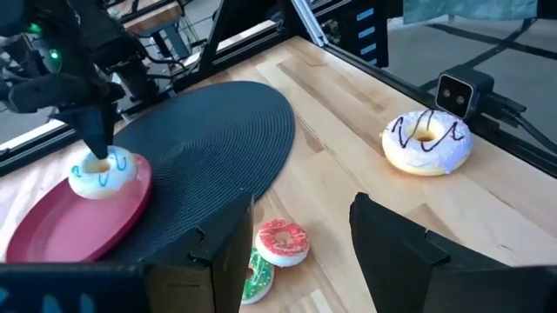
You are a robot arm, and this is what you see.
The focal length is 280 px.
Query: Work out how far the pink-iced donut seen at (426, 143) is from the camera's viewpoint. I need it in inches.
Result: 11.1 inches
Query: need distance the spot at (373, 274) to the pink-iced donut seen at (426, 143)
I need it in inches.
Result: 9.2 inches
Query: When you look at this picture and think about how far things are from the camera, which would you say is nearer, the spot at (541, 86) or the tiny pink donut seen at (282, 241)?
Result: the tiny pink donut seen at (282, 241)
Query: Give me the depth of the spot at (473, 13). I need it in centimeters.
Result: 189.4 centimeters
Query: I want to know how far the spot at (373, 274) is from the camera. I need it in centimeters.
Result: 8.5 centimeters
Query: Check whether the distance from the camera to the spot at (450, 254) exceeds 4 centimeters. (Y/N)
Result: Y
